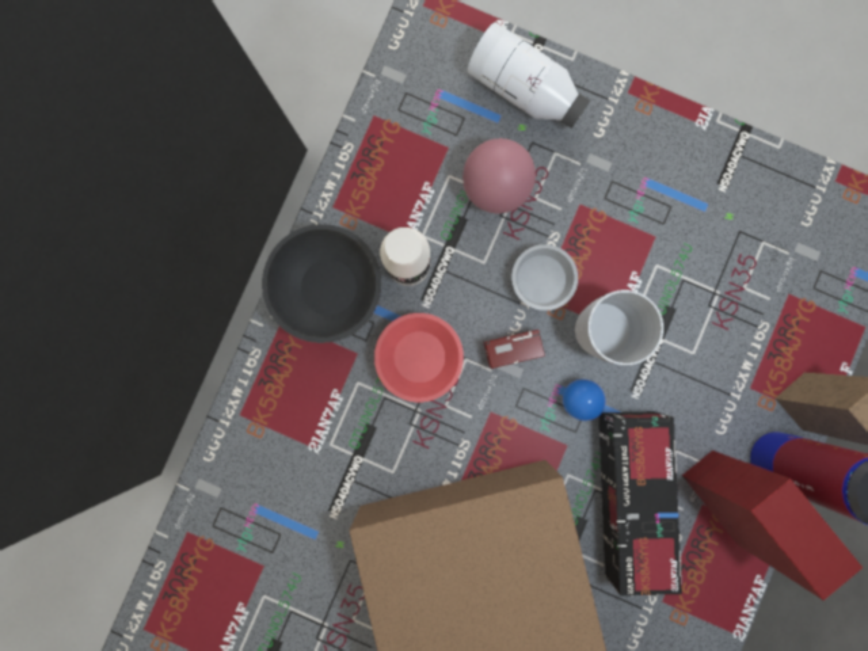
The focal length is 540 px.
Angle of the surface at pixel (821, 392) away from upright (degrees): 0
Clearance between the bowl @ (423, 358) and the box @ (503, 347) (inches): 0.9
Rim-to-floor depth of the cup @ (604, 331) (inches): 2.5
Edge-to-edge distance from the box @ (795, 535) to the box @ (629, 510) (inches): 0.9
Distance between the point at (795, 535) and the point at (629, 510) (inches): 4.9
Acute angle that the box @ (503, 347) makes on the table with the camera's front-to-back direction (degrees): 77
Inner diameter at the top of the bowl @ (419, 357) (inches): 3.0
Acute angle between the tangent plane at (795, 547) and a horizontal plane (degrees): 0
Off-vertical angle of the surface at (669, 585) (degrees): 90
